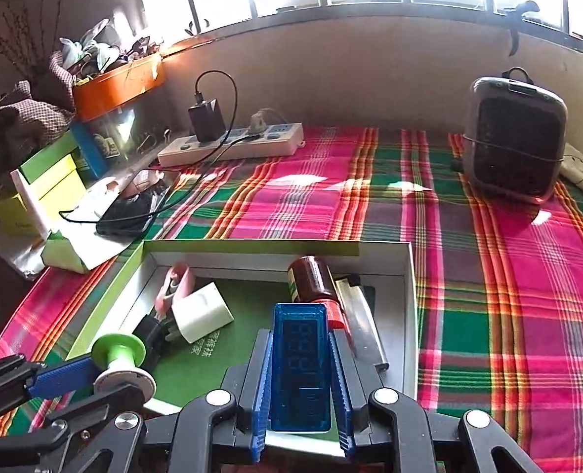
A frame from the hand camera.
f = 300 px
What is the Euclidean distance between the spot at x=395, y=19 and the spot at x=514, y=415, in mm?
Approx. 527mm.
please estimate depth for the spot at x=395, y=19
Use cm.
Approx. 38cm.
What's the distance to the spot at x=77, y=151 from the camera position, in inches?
Approx. 20in.
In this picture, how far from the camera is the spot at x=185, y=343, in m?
Approx. 0.21m.
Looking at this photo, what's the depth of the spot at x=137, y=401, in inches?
Approx. 5in.
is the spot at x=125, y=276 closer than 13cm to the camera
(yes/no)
No.
